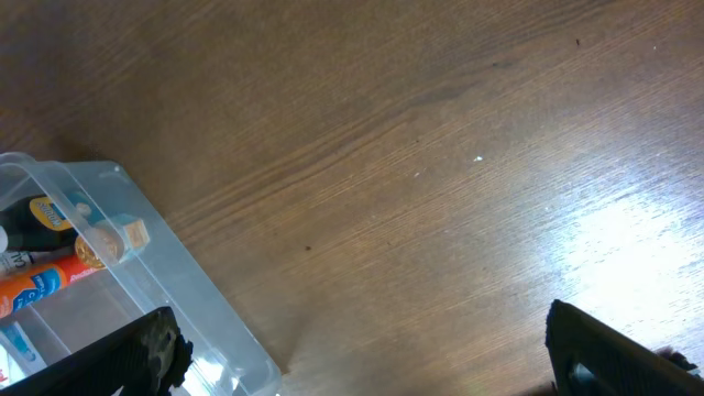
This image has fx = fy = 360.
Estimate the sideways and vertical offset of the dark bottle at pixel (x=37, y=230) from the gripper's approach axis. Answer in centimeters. 27.1 centimeters left, 8.2 centimeters down
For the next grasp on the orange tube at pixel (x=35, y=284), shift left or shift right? left
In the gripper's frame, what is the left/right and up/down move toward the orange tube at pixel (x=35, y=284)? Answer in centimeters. 25.8 centimeters left, 11.5 centimeters down
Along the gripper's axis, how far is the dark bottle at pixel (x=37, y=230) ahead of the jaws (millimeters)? around 192 millimeters
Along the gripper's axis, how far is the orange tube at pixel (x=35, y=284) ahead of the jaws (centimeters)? around 16.1 centimeters
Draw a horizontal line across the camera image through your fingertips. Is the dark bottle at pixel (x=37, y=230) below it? no
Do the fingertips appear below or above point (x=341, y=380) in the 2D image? above
